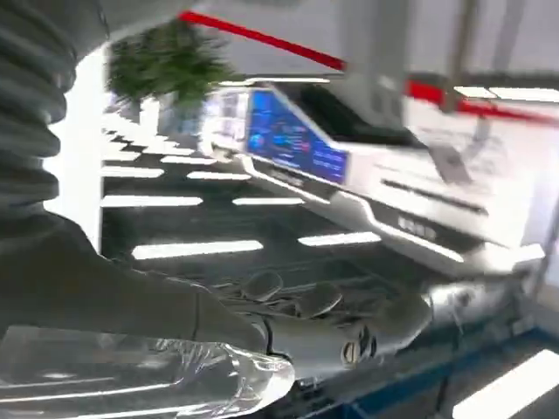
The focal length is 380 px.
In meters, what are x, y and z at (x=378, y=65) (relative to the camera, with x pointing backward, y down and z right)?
(-1.011, -0.392, 0.271)

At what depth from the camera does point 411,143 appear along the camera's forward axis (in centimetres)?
111.8

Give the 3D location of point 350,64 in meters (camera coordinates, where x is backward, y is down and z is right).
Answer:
(-1.029, -0.401, 0.197)

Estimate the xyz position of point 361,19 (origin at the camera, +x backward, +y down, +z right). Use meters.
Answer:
(-0.987, -0.505, 0.218)

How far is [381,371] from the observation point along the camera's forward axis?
9.003ft

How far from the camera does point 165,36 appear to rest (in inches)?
104.41

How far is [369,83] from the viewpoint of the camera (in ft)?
3.282

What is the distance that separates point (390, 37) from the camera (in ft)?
3.372

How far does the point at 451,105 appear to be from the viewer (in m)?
1.224

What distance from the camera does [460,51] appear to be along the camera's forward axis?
1200mm

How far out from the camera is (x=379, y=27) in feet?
3.264

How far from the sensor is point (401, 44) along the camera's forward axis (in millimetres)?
1054
